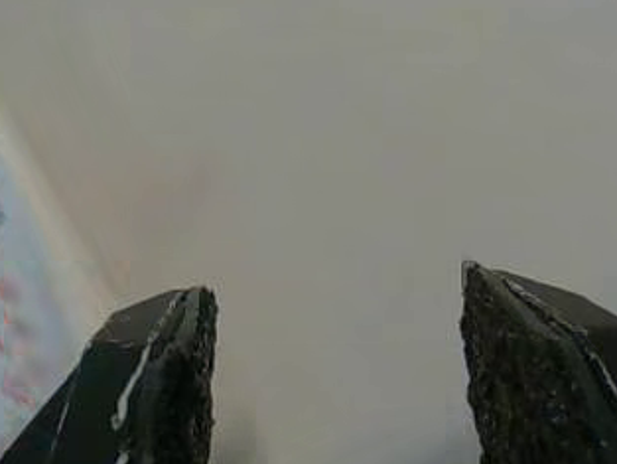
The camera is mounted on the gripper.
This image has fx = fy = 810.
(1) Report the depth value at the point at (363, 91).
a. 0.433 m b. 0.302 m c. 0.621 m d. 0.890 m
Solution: b.
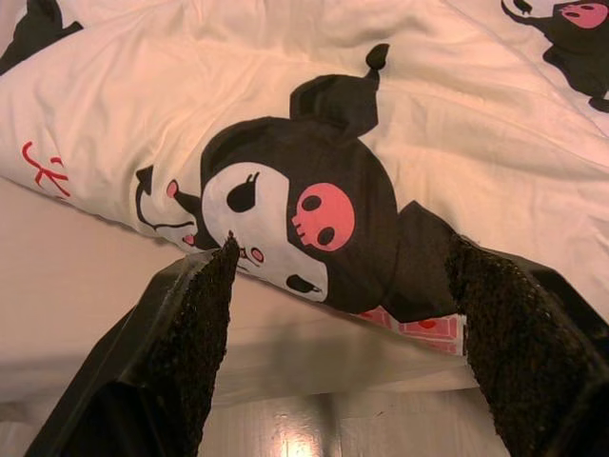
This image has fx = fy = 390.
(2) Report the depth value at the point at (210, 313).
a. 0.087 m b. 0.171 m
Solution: a.
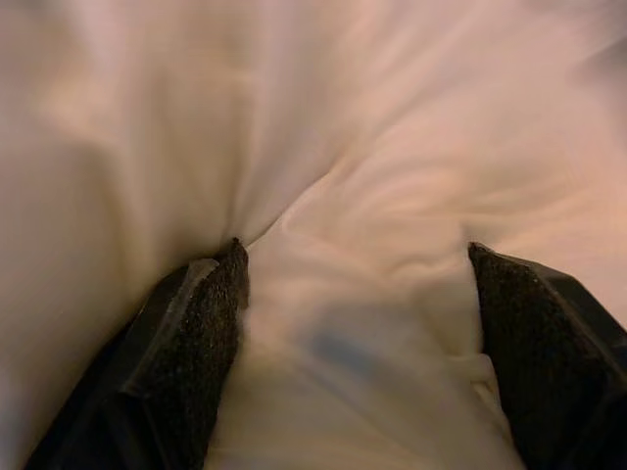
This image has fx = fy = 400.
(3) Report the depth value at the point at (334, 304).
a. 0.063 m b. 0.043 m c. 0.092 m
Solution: c.
